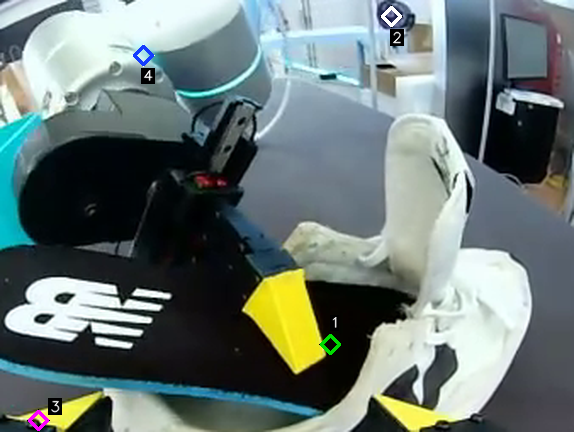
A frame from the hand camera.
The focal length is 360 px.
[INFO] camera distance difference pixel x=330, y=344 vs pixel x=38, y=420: 9.2 centimeters.
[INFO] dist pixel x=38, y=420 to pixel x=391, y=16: 323.0 centimeters.
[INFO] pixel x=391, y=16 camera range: 260.5 centimeters.
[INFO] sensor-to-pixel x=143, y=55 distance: 23.3 centimeters.
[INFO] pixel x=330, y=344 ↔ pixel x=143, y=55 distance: 23.1 centimeters.
